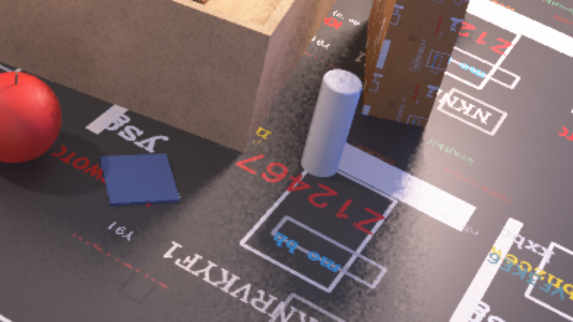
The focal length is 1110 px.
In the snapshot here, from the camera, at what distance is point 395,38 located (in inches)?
37.27

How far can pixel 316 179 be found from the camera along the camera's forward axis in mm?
922

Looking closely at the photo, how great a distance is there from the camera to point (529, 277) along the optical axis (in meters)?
0.883

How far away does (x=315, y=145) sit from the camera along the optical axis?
90.6 centimetres

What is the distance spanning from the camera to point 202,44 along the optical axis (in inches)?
34.57

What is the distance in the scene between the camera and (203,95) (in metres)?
0.908

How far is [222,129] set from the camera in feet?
3.024
